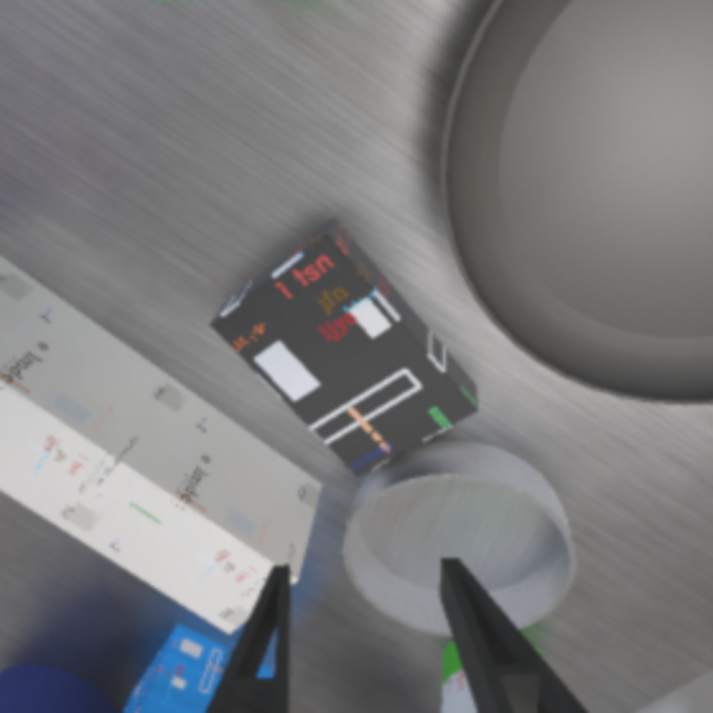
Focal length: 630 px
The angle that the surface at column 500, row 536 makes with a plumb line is 90 degrees.
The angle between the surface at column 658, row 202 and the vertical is 90 degrees.
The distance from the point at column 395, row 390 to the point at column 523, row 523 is 8 cm.
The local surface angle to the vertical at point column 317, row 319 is 90 degrees.
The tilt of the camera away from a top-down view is 31 degrees.
